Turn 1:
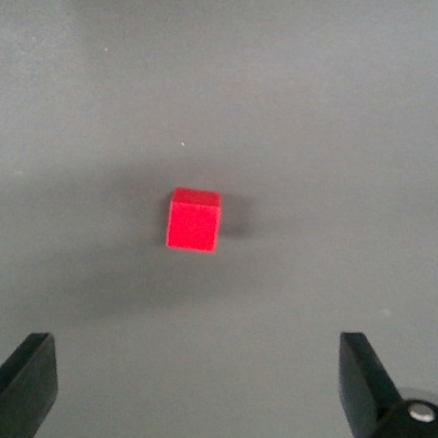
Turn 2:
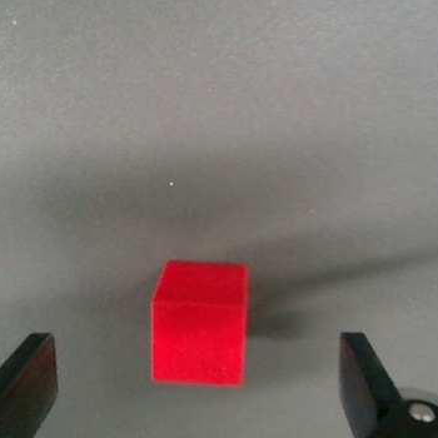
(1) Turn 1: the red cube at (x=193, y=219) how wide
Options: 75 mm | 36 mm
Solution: 36 mm
